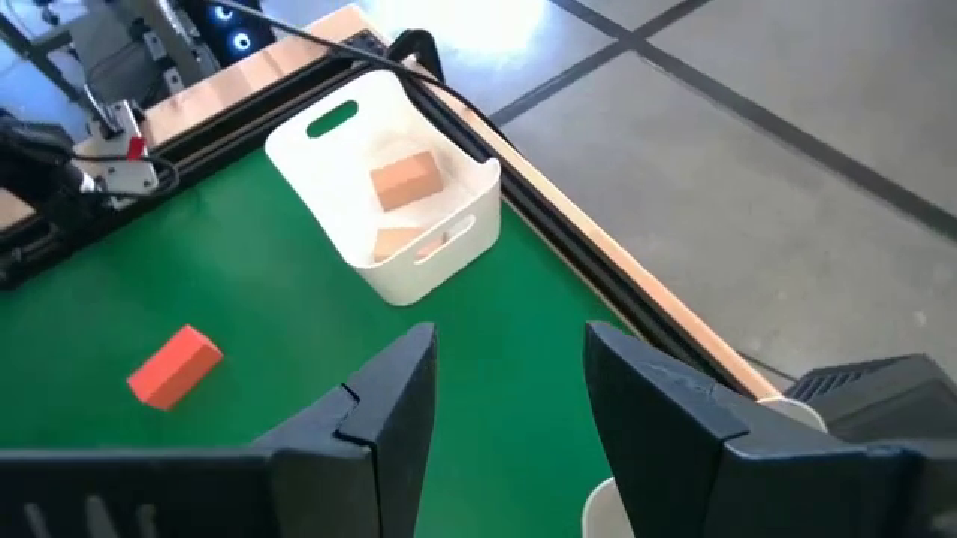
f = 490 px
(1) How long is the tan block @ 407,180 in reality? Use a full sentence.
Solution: The actual length of the tan block @ 407,180 is close to 5.8 cm.
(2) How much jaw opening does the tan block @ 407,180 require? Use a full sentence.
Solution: The breadth of the tan block @ 407,180 is about 3.9 cm.
